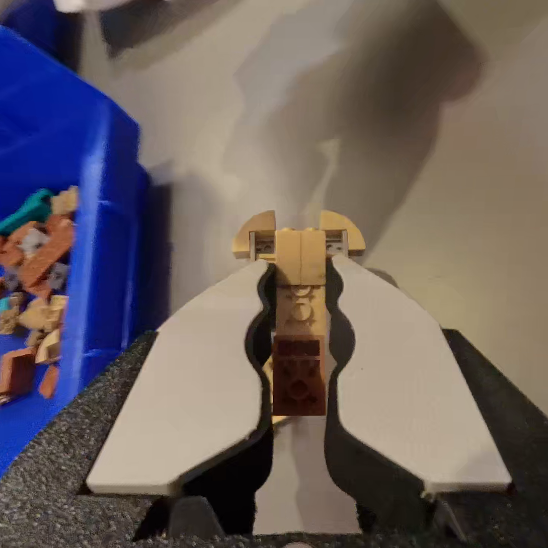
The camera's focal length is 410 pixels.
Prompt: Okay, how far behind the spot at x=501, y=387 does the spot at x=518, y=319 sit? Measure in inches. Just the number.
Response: 3.1

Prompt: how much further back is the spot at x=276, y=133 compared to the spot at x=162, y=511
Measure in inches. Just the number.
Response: 7.0

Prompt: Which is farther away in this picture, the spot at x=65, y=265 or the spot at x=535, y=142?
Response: spot at x=65, y=265

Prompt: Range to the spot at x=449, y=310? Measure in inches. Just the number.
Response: 6.6

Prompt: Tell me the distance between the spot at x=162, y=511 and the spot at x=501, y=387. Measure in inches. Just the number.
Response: 2.6

